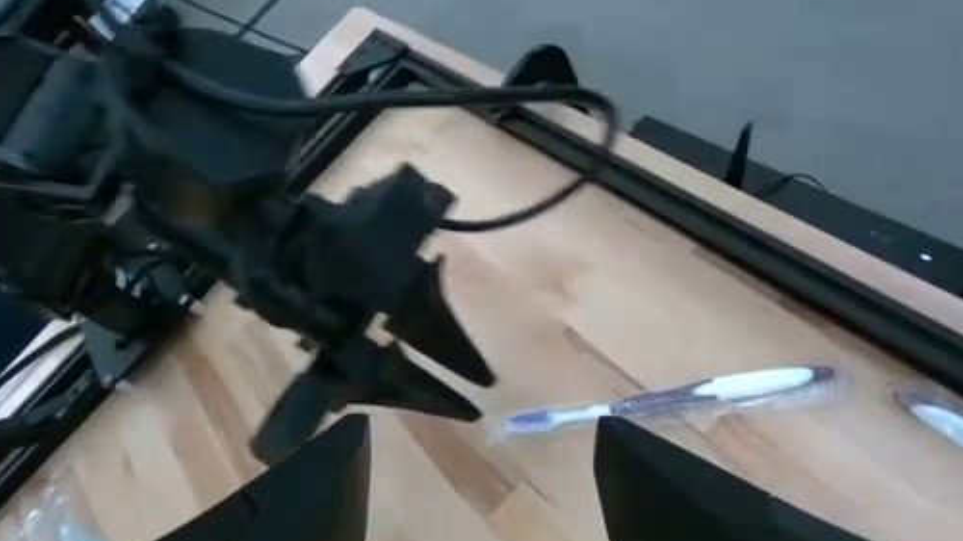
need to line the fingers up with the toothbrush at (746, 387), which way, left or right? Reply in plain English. It's right for the toothbrush at (746, 387).
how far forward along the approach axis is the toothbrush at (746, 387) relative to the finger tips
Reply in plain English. Around 22.7cm to go.
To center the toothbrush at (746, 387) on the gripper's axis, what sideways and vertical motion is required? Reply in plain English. Move 17.4cm right and 9.8cm down.
